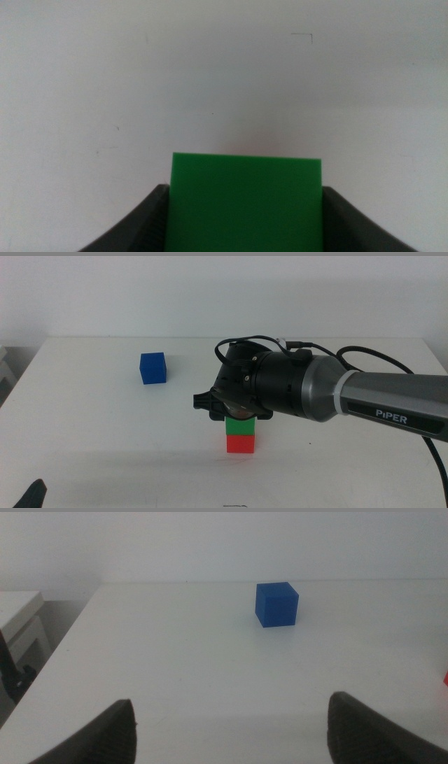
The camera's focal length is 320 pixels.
Should the hand be moved left or right to match up with the red cube at (x=446, y=679)?
Answer:
The red cube at (x=446, y=679) lies to the gripper's right.
Depth estimate for the red cube at (x=446, y=679), please.
Answer:
By my estimate, the red cube at (x=446, y=679) is 0.372 meters from the camera.
